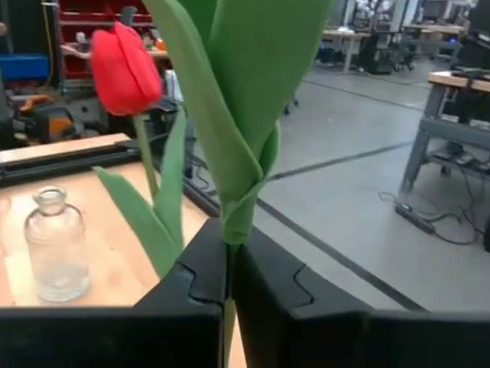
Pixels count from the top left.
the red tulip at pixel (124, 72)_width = 3.1 centimetres.
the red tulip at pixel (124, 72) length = 4.3 centimetres.
